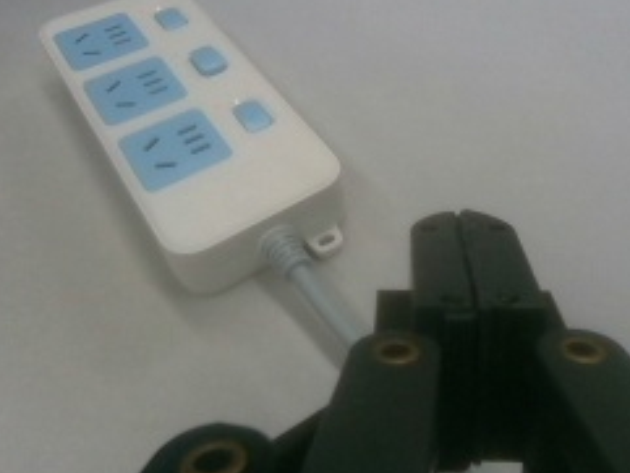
Q1. Can you tell if the spot at pixel (35, 265) is more than 12 cm away from the camera? True or false?
A1. true

Q2. Camera distance of the spot at pixel (518, 223), in centimetres?
A2. 22.9

Q3. Measured from the camera, is the spot at pixel (176, 139) farther than the spot at pixel (563, 103)? True or false?
A3. false

Q4. How far is the spot at pixel (30, 273) from me, looking through this camera, in centimetres?
A4. 23.8

Q5. Depth to the spot at pixel (542, 168), please. Answer in centimetres.
A5. 24.5

Q6. Depth of the spot at pixel (479, 137) from the viewer, in centimetres?
A6. 26.0

Q7. How far are the spot at pixel (30, 273) and the spot at pixel (479, 137) from each other, in centimetres?
A7. 19.6

Q8. how far is it the spot at pixel (176, 139) to the spot at pixel (518, 223)
Answer in centimetres.
A8. 14.2

